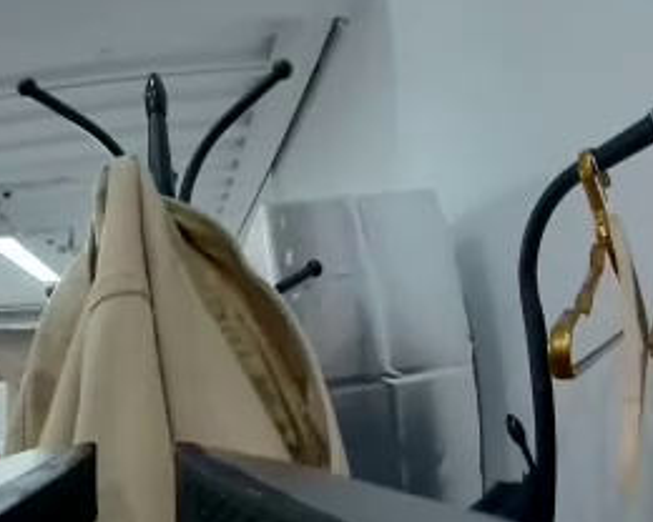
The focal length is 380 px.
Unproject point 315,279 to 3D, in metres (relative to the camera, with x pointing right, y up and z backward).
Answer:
(-0.018, -0.032, -0.685)

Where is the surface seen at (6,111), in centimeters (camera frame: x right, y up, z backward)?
(-137.3, 72.5, -122.4)

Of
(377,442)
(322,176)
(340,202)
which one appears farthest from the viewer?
(322,176)

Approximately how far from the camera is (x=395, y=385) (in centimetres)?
68.1

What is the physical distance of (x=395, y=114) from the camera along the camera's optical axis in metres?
1.071

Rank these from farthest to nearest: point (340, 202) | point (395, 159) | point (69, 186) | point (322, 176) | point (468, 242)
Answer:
point (69, 186), point (322, 176), point (395, 159), point (468, 242), point (340, 202)

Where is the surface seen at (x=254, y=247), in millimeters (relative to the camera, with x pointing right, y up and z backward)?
(-141, 28, -779)

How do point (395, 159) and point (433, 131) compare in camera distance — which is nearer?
point (433, 131)

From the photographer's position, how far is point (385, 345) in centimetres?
69.3

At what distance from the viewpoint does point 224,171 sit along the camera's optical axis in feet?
7.904

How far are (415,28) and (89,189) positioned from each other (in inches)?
83.25

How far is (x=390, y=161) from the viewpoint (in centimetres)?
112.9

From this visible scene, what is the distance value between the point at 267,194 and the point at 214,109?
0.584 m

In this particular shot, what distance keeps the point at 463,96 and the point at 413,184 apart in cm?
26.8

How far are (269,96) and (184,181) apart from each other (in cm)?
146.5

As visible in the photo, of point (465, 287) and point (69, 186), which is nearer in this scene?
point (465, 287)

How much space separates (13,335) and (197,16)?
551.0 centimetres

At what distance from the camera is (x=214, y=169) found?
91.90 inches

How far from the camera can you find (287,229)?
2.294 ft

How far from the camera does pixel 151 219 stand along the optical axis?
0.147 m

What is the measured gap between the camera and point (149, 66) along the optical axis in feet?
4.450

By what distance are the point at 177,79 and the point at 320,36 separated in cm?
65.7

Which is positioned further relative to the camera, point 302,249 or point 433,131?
point 433,131
